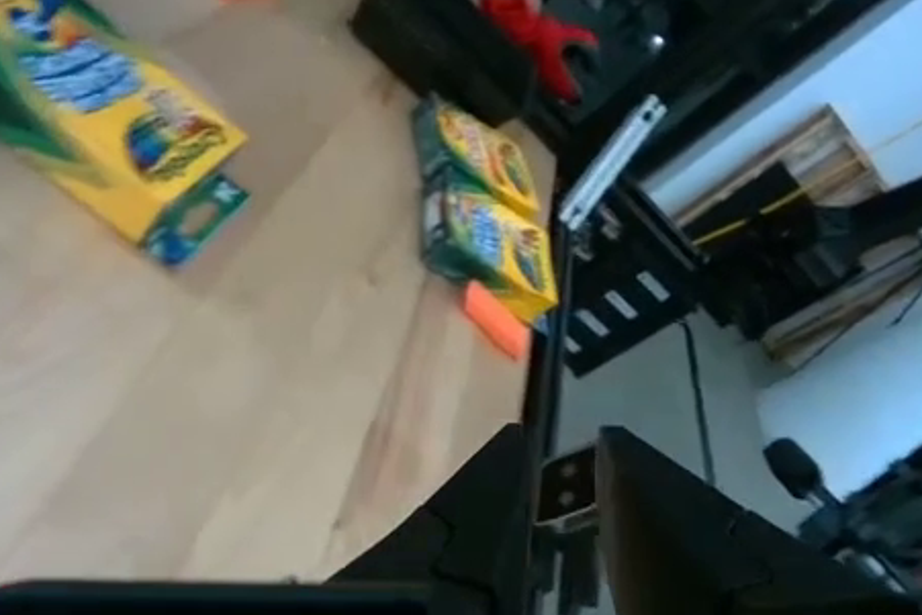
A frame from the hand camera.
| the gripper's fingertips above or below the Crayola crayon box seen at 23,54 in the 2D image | below |
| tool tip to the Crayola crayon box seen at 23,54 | 0.269 metres |
